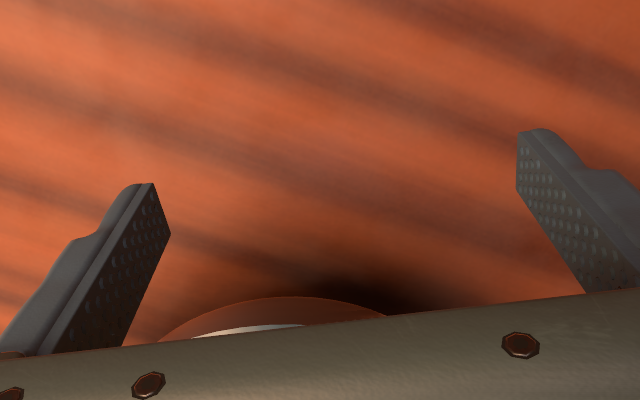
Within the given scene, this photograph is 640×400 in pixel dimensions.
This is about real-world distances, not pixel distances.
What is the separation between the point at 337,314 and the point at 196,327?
0.187 ft

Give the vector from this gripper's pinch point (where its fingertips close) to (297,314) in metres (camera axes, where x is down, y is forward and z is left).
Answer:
(0.049, 0.041, 0.013)

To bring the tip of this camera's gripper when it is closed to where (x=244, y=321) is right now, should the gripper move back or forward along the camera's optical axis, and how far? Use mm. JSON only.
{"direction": "forward", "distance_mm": 37}

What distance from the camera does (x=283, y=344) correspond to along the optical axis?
75mm

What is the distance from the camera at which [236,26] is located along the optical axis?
195mm

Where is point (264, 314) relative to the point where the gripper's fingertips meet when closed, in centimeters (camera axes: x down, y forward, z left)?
(5.0, 4.2, 2.7)

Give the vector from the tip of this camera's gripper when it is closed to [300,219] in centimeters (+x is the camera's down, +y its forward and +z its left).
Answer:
(1.3, 7.2, 1.3)

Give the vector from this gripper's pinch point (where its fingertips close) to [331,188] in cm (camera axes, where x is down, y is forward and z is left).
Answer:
(0.0, 6.4, 0.0)

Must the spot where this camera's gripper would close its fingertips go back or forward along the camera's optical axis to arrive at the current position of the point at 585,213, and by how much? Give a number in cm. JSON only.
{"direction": "back", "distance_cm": 4.9}

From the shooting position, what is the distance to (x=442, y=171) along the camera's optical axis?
0.22 meters

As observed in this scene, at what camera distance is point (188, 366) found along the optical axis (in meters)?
0.07

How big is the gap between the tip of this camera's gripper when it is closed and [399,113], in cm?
6.3

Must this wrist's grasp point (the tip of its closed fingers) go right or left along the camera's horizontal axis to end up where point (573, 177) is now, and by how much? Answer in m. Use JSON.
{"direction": "right", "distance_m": 0.057}

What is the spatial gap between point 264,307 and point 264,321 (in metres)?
0.02

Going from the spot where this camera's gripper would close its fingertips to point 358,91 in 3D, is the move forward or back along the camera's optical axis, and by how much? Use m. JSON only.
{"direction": "forward", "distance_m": 0.043}

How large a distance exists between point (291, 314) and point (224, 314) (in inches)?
1.20

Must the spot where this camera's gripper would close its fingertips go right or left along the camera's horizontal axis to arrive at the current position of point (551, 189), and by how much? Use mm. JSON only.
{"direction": "right", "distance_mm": 54}

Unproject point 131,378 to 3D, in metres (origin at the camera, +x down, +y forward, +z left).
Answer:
(0.025, 0.074, 0.027)

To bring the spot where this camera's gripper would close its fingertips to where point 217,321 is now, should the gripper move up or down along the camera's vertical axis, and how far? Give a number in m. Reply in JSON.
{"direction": "down", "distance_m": 0.053}

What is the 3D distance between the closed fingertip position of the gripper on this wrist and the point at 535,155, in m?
0.06
